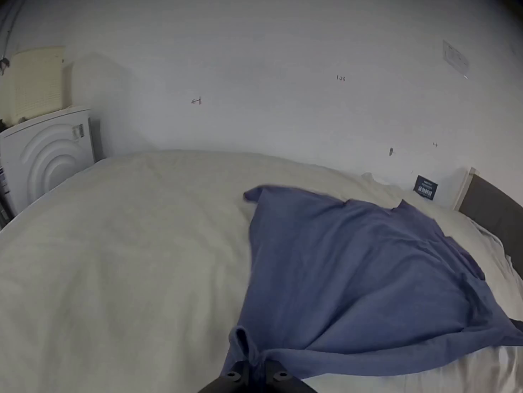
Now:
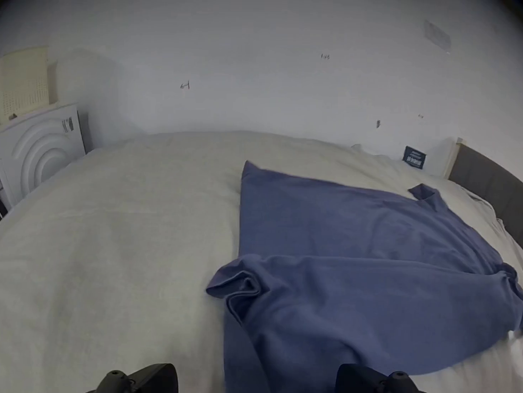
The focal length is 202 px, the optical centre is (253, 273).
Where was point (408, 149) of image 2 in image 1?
[420, 179]
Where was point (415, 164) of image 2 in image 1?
[426, 195]
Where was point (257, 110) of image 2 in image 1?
[267, 132]
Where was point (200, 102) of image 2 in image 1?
[210, 120]
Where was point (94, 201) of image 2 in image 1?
[87, 231]
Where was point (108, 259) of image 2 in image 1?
[91, 308]
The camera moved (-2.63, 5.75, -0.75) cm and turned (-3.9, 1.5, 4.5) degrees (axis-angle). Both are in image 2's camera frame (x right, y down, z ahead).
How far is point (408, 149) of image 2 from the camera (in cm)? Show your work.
Match in image 1: (420, 179)
Lens distortion: too large to triangulate
Depth: about 79.0 cm
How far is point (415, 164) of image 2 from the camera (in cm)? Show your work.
Match in image 1: (426, 195)
Lens distortion: too large to triangulate
Depth: about 84.2 cm
